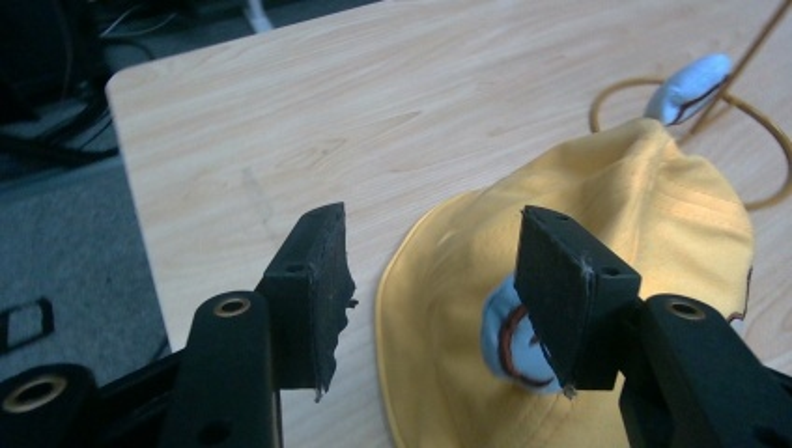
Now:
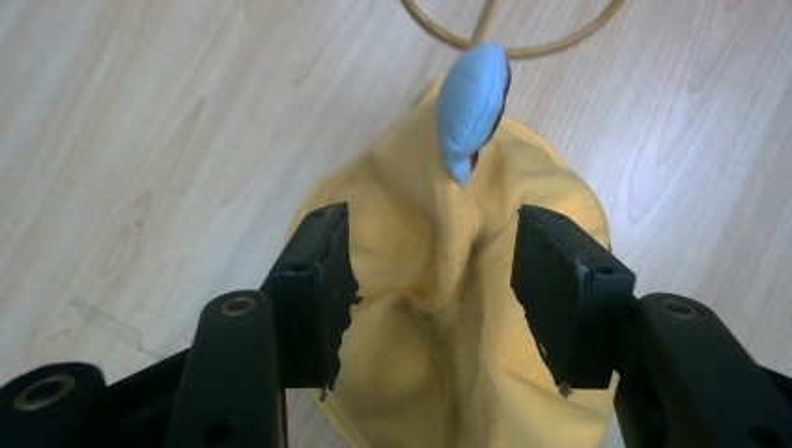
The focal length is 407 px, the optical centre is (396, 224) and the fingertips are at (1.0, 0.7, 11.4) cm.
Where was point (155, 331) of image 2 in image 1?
[284, 217]
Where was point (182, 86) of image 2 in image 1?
[409, 100]
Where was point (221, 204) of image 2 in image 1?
[391, 170]
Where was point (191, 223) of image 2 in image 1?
[361, 169]
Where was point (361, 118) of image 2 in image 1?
[524, 170]
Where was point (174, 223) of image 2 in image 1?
[349, 164]
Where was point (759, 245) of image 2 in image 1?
out of view
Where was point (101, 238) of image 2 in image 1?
[294, 146]
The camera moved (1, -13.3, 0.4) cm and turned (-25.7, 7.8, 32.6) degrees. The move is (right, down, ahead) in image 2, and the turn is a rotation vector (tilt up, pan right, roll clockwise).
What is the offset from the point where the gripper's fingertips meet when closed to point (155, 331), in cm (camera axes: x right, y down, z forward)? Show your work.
Same point in image 1: (284, 217)
Lens distortion: small
With the camera's turn undone = (284, 217) rotated by (25.7, -7.8, -32.6) degrees = (174, 117)
Disparity in y = 117 - 331 = -214 px
Pixels from centre = 117 - 224 = -107 px
Depth = (focal length · move down - pixels from centre · move ahead) / disparity = (407 · (-13.3) - (-107) · 0.4) / (-214) = (-5413.1 - (-42.8)) / (-214) = -5370.3 / (-214) = 25.1 cm
Right of the camera ≈ -15.0 cm
Down from the camera ≈ 6.7 cm
From the fingertips = (right, down, depth) - fingertips = (-15.0, 6.7, 25.1) - (1.0, 0.7, 11.4) = (-16.0, 6.0, 13.7) cm
Between the fingers? no
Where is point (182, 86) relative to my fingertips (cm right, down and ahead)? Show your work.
Same point in image 1: (409, 100)
Lens distortion: small
With the camera's turn undone = (409, 100) rotated by (25.7, -7.8, -32.6) degrees = (198, -107)
Disparity in y = -107 - 86 = -193 px
Pixels from centre = -107 - 224 = -331 px
Depth = (focal length · move down - pixels from centre · move ahead) / disparity = (407 · (-13.3) - (-331) · 0.4) / (-193) = (-5413.1 - (-132.4)) / (-193) = -5280.7 / (-193) = 27.4 cm
Right of the camera ≈ -14.6 cm
Down from the camera ≈ -9.4 cm
From the fingertips = (right, down, depth) - fingertips = (-14.6, -9.4, 27.4) - (1.0, 0.7, 11.4) = (-15.6, -10.1, 16.0) cm
Between the fingers? no
